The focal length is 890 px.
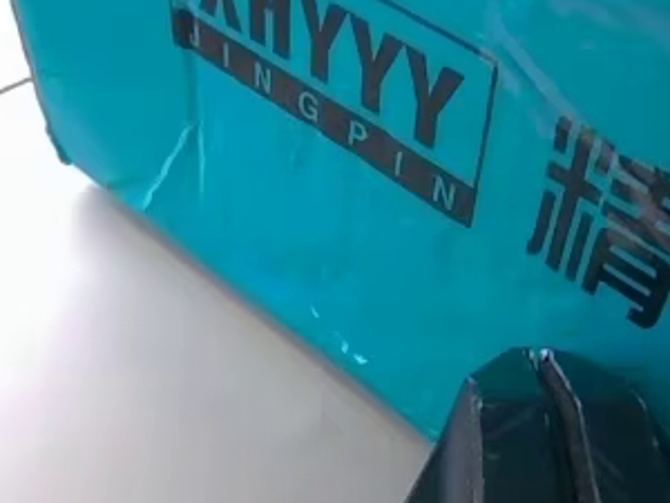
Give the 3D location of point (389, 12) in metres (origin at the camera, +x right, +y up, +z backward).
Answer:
(0.007, 0.028, -0.107)

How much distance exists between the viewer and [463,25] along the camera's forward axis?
98 mm

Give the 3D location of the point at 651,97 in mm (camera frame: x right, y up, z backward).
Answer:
(30, 15, -81)

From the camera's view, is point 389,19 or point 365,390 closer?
point 389,19

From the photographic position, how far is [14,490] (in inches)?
6.12

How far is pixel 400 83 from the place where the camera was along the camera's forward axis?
0.362 feet

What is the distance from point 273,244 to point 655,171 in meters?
0.082

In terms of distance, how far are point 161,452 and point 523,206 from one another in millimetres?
88

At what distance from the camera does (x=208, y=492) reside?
0.497 feet

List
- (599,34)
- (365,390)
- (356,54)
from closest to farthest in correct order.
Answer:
(599,34) → (356,54) → (365,390)

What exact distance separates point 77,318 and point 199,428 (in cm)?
4.0

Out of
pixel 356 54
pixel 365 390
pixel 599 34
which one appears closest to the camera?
pixel 599 34

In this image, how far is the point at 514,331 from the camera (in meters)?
0.109

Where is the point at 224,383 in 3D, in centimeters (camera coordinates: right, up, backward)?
(-2.0, -2.5, -16.8)

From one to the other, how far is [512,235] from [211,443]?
0.079 meters

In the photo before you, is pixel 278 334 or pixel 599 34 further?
pixel 278 334

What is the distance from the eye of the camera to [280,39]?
12.8 cm

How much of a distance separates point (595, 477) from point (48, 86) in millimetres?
155

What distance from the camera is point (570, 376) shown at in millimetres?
77

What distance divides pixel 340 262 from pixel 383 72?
0.036 meters

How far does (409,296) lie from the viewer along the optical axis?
0.128 m

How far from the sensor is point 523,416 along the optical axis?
0.073 metres
